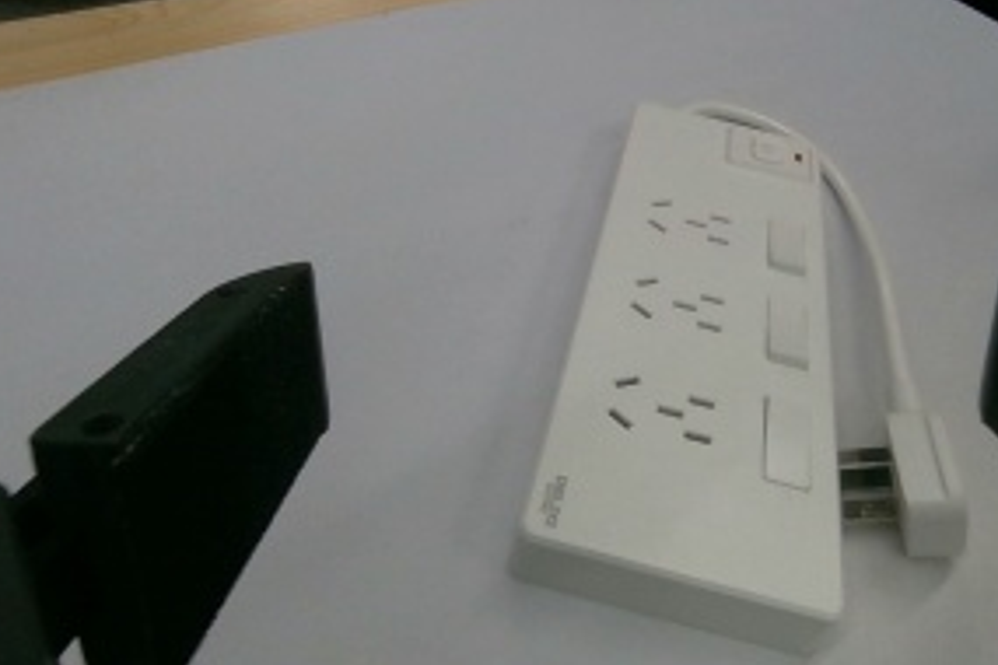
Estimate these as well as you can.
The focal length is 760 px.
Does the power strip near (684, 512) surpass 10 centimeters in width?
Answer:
no
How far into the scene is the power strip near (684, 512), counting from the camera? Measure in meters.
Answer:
0.203 meters
